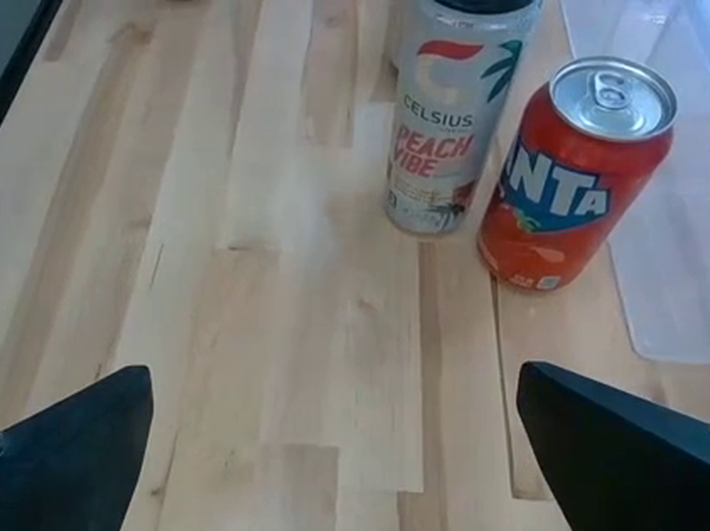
> Estimate the gripper-frame move that brings the fingertips to the can at (591, 149). I need it in centimetres. Number only. Use signs: + is right and up and forward.
[11.6, 3.5, 14.4]
